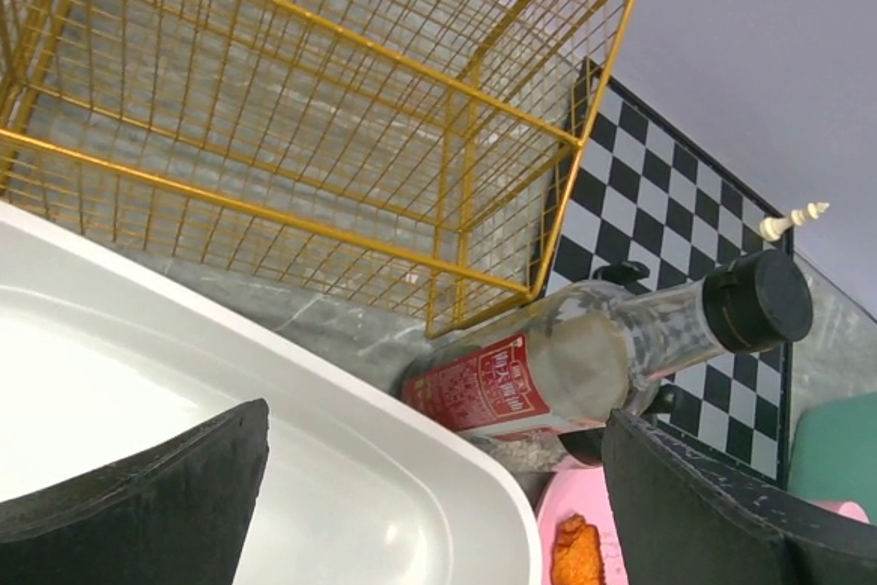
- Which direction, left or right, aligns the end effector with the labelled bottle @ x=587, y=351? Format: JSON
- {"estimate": "right"}
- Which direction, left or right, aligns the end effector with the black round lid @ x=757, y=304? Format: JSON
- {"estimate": "right"}
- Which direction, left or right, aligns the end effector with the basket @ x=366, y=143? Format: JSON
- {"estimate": "left"}
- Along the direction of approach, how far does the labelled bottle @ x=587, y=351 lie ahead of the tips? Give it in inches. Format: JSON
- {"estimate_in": 2.6}
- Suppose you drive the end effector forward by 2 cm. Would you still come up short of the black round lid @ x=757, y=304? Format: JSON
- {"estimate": true}
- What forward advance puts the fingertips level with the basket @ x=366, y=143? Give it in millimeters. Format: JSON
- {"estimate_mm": 294}
